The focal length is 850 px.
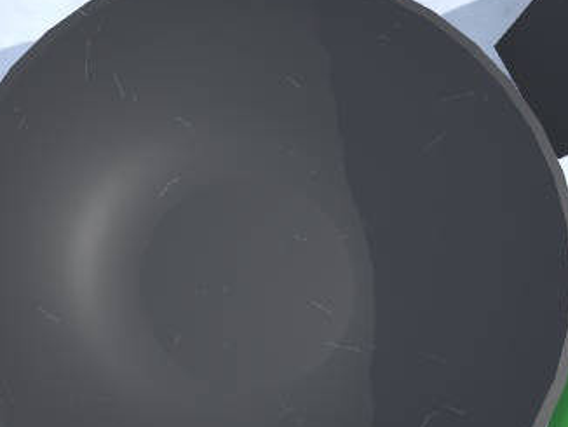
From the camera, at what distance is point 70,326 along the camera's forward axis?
0.235m

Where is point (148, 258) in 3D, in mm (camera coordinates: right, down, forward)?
(-40, 14, 252)

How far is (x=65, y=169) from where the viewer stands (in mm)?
242

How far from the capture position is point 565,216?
230 mm

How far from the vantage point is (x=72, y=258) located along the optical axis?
24.2cm

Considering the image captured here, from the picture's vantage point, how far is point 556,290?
22.9cm

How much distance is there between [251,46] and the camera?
25.6 cm

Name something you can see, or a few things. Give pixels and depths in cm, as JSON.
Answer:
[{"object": "bowl", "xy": [262, 271], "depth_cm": 25.6}]

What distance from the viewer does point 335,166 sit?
26.8cm

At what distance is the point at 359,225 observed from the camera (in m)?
0.265
